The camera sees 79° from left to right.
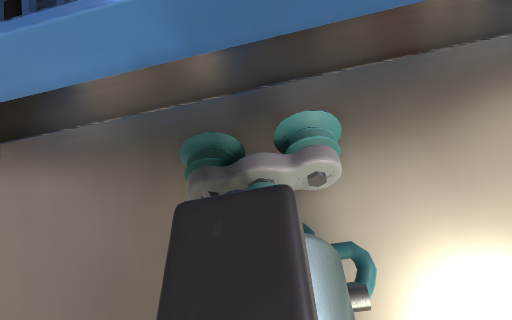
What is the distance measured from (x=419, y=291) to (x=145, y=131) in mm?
208

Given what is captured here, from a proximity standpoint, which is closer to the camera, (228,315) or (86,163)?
(228,315)

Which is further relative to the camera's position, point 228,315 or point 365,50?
point 365,50

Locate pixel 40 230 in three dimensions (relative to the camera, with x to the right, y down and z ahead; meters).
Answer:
(-0.163, 0.053, 0.234)

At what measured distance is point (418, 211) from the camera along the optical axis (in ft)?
0.618

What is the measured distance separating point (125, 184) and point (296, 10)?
16.4 cm

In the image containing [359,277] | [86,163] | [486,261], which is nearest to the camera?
[359,277]

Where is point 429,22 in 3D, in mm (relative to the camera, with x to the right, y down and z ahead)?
(129, -102, 231)

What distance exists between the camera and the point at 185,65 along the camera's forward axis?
0.263 metres

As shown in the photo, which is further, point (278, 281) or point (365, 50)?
point (365, 50)

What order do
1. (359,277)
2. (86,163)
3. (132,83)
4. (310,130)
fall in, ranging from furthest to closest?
(132,83)
(86,163)
(310,130)
(359,277)

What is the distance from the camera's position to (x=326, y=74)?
20.9 centimetres

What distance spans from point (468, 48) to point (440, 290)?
14.9 centimetres

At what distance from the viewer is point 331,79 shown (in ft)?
0.682

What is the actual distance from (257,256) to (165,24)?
151mm

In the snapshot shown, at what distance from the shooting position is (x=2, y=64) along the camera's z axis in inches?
7.32

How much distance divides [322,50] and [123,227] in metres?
0.200

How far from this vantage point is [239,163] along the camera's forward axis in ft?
0.442

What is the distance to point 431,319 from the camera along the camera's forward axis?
0.180 meters

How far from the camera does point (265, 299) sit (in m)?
0.059

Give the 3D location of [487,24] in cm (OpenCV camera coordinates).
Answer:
(16.7, -9.8, 22.3)

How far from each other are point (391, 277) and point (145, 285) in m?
0.161

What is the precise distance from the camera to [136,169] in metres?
0.226
